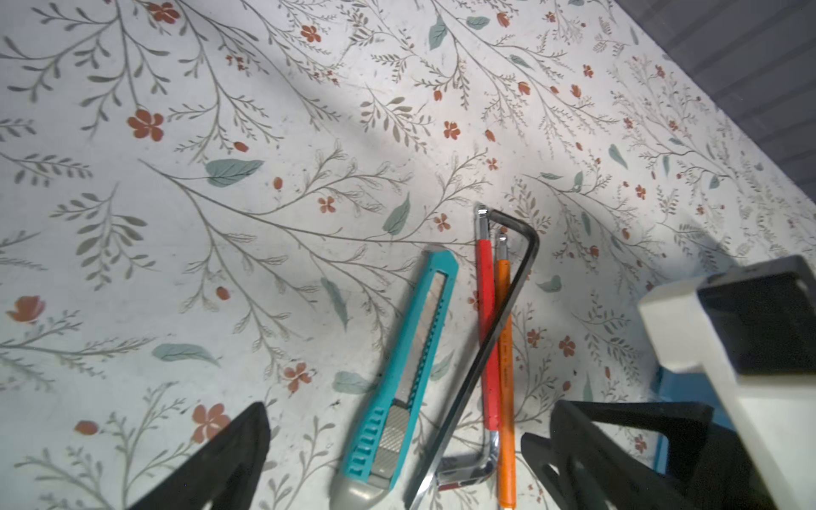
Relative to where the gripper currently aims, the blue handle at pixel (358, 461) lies 3cm to the left and 8cm down.
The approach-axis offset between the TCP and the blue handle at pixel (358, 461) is 4cm.
